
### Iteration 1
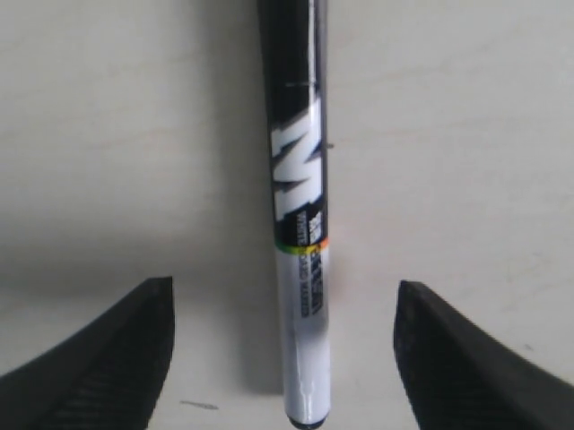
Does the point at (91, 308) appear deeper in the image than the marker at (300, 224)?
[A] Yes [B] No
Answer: [A]
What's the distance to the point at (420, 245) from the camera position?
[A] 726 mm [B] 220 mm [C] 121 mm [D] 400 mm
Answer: [C]

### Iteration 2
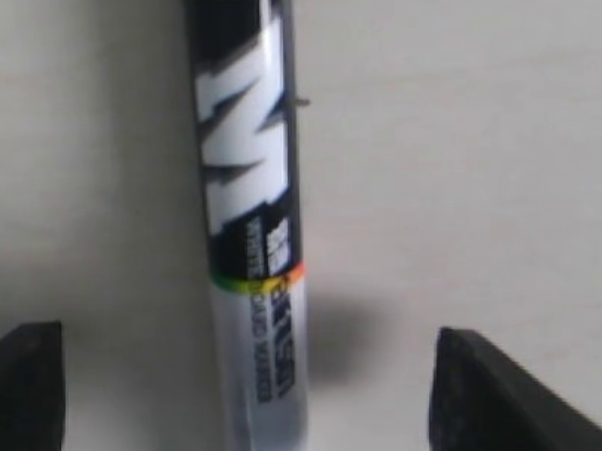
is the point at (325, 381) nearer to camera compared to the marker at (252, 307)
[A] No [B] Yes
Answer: [A]
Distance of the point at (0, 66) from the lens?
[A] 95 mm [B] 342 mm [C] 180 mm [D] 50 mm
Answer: [A]
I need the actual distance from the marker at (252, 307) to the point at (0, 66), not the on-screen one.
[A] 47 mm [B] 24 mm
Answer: [A]
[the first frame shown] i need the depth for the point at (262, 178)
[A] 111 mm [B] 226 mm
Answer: [A]

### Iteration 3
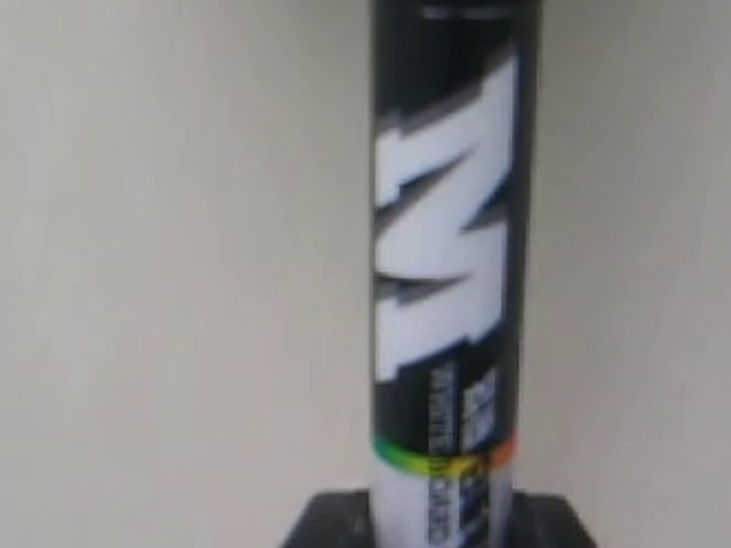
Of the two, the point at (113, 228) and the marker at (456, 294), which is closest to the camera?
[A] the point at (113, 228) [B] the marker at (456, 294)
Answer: [B]
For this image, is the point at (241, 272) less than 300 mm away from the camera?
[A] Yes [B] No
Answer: [A]
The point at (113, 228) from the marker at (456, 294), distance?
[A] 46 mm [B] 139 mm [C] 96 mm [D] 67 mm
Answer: [C]
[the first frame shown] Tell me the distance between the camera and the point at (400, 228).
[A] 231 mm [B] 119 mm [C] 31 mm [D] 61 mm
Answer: [B]
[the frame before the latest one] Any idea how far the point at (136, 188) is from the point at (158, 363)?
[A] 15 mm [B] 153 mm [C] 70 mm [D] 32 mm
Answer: [D]

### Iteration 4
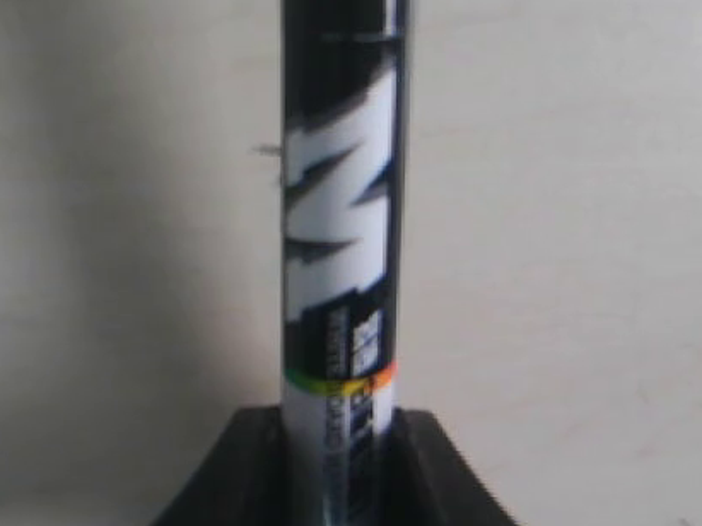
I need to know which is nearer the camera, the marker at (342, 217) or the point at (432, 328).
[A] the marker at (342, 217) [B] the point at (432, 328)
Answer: [A]
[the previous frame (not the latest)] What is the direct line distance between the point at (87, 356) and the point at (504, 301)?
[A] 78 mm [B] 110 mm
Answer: [B]
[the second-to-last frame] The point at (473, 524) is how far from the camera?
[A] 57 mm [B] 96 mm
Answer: [B]
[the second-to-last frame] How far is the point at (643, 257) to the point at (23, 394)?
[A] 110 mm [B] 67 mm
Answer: [A]
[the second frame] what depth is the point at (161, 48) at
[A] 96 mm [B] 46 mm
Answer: [A]
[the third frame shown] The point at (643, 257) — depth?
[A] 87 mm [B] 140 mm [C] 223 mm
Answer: [B]
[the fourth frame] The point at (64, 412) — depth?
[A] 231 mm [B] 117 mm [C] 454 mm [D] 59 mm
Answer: [B]
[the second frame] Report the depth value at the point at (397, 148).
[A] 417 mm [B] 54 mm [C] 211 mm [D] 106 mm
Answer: [D]
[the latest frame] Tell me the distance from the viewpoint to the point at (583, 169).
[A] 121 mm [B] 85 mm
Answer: [A]
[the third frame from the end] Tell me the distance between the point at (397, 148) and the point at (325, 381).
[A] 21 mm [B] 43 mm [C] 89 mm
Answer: [B]
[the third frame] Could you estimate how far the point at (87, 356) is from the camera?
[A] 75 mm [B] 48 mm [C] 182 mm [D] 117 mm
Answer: [C]
